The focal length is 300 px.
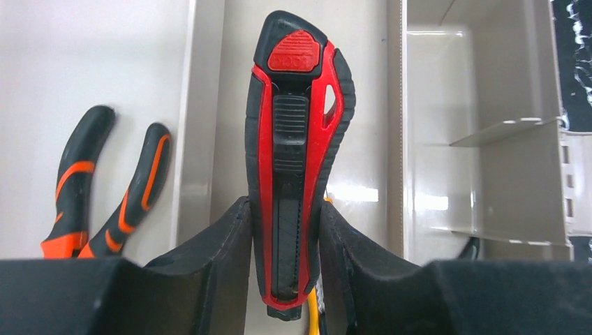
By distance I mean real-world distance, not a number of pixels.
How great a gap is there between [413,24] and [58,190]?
0.39 meters

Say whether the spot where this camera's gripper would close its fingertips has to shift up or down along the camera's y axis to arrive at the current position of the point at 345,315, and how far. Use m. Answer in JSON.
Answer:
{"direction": "down", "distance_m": 0.019}

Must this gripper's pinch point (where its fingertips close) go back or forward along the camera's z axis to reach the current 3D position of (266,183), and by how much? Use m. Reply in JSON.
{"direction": "back", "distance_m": 0.031}

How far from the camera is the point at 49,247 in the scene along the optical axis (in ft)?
0.54

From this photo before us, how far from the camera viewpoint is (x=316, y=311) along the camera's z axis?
20.6 cm

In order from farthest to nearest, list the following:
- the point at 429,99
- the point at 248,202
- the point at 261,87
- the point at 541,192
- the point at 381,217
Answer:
1. the point at 429,99
2. the point at 541,192
3. the point at 381,217
4. the point at 248,202
5. the point at 261,87

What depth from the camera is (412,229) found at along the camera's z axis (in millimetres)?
347

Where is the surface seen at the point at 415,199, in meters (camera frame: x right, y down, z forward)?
(0.146, 0.034, 0.351)

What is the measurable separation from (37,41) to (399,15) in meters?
0.25

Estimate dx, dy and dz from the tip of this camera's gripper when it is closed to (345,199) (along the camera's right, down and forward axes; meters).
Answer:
(0.045, 0.005, 0.085)

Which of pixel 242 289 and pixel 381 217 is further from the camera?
pixel 381 217

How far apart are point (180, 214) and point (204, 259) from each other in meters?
0.07

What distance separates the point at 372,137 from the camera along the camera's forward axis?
0.780 ft

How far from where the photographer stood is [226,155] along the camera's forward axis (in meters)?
0.23

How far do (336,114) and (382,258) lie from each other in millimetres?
53

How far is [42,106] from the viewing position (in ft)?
0.62

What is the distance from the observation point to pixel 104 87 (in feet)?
0.62

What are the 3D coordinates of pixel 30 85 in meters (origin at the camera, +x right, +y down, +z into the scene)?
(-0.169, -0.055, 0.193)

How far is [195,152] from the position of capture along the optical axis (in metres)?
0.16

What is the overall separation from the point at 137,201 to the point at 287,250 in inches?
3.50

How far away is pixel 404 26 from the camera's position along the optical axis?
8.15 inches

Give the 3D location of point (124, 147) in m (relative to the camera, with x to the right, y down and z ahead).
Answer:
(-0.101, -0.014, 0.182)

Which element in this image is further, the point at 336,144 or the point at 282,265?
the point at 282,265

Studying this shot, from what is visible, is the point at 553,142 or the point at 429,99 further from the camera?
the point at 429,99

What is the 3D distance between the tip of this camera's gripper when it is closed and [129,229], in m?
0.09

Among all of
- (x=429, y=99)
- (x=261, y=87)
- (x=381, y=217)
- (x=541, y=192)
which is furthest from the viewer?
(x=429, y=99)

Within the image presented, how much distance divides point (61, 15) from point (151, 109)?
0.306 ft
